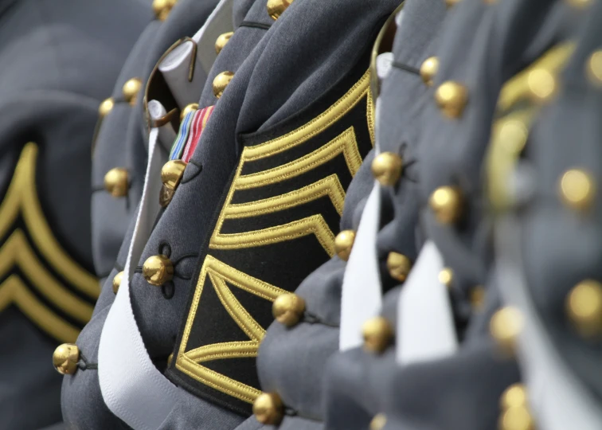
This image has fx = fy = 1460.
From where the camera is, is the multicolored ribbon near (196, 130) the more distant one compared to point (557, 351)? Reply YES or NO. YES.
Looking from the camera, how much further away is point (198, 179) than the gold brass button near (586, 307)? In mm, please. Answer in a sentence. Depth difference is 302mm.
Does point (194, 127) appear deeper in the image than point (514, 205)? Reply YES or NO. YES.
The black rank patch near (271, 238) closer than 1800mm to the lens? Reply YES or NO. YES.
